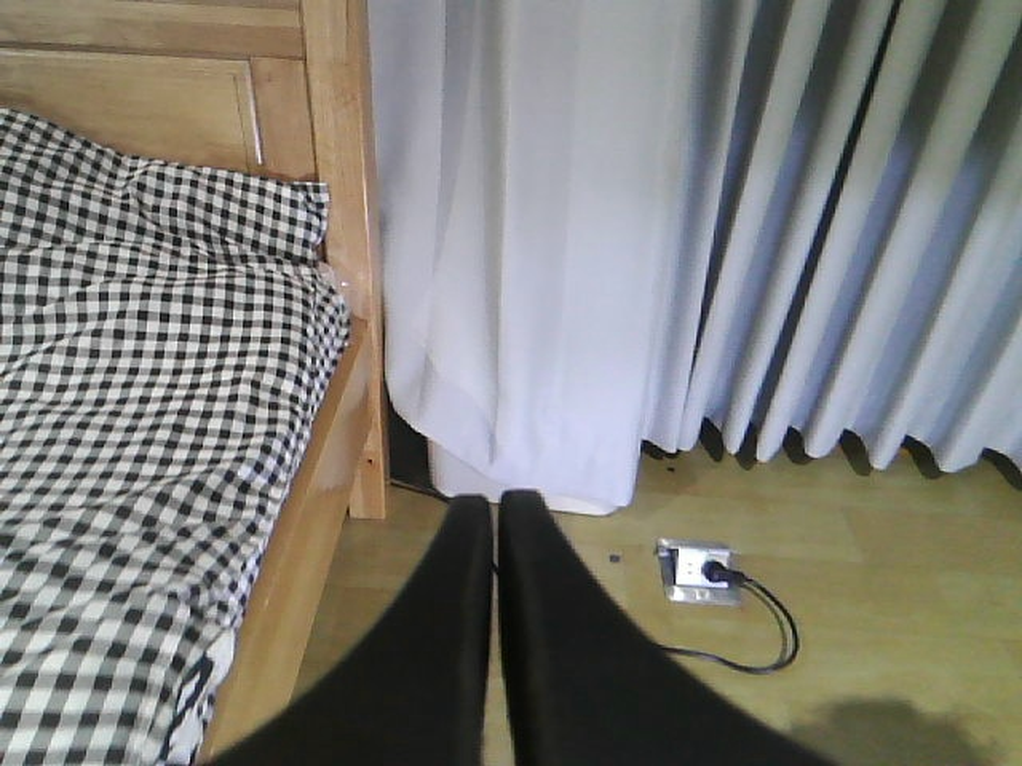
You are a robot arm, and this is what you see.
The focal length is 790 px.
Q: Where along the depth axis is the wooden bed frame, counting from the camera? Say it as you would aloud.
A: Nine hundred thirty-six millimetres.
